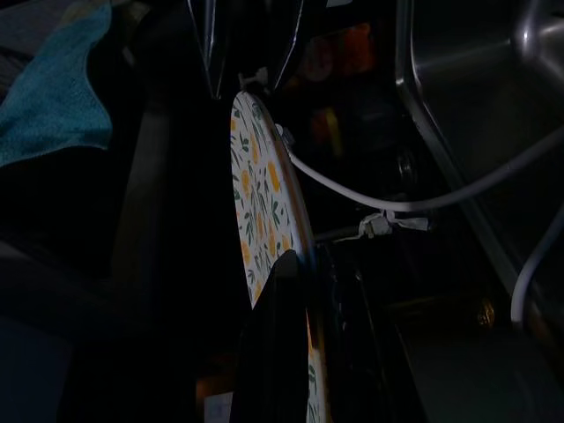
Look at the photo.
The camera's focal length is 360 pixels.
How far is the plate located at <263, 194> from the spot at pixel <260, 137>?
around 29 millimetres

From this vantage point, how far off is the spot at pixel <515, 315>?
around 395 millimetres

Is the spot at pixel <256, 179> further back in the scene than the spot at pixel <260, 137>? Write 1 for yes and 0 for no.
1

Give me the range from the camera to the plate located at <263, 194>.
around 163 millimetres

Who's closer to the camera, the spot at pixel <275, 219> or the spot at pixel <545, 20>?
the spot at pixel <275, 219>

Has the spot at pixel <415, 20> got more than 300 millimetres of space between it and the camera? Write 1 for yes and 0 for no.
1

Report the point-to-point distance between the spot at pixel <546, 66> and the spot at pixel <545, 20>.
around 69 millimetres

